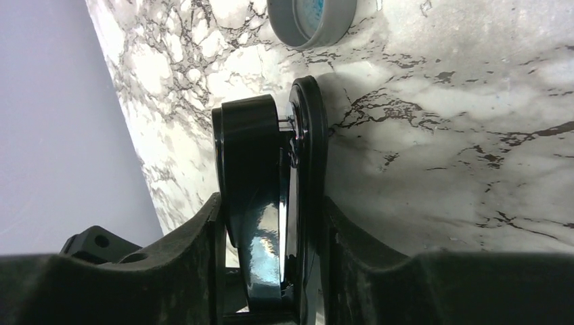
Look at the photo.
**What is the distance between the camera and the surface at <449, 225>?**
104 mm

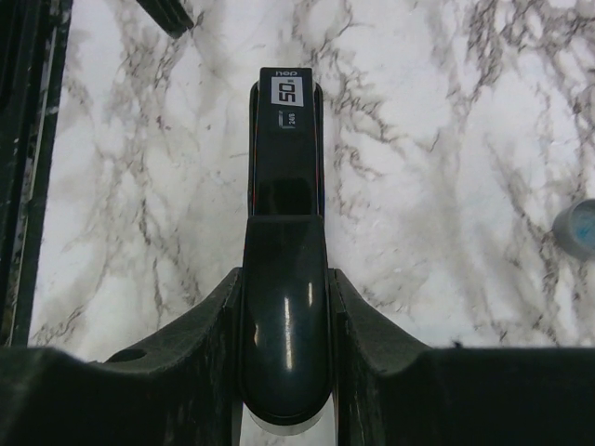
**What is the distance between the camera and the surface at <394, 102>?**
263 mm

